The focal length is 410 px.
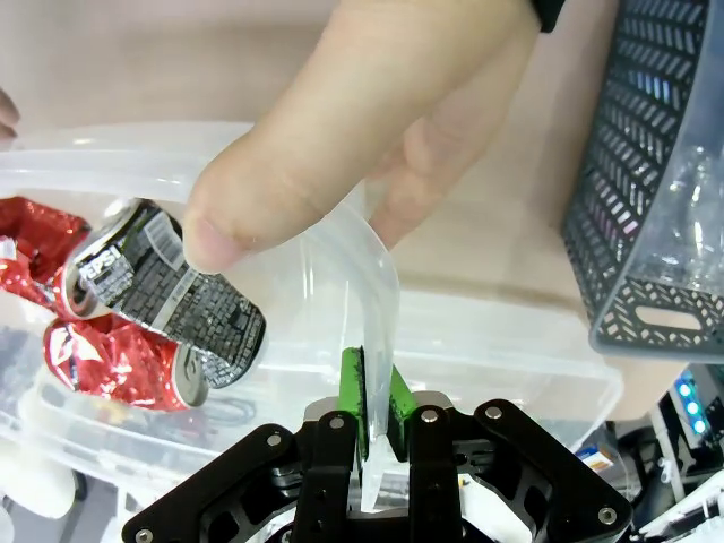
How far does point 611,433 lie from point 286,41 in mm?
1884

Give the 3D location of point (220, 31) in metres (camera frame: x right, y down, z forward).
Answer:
(-0.107, -0.186, 0.256)

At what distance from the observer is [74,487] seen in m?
0.531

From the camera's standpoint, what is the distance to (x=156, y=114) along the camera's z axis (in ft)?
0.987

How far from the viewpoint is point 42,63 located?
266 mm

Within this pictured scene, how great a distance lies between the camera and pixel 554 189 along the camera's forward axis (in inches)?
12.23

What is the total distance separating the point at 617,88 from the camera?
0.749 ft

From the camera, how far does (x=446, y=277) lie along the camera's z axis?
0.377 m

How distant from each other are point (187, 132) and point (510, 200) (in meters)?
0.275

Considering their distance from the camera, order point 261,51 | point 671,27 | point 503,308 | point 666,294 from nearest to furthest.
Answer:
1. point 671,27
2. point 261,51
3. point 666,294
4. point 503,308

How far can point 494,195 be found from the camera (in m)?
0.321

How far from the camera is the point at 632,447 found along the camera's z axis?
2048 mm

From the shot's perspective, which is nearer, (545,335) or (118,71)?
(118,71)

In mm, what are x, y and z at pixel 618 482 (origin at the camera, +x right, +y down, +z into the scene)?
(1699, 1347, 2120)

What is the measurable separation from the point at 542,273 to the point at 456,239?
0.307ft

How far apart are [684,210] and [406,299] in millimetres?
283

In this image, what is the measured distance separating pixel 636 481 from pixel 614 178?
2690 millimetres

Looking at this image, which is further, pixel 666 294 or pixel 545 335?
pixel 545 335

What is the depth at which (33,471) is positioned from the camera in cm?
46.1

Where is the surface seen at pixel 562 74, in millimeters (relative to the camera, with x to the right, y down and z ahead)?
(148, -152, 252)

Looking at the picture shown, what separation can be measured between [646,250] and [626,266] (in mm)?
135

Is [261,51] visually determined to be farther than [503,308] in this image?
No

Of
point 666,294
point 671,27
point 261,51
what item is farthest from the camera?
point 666,294
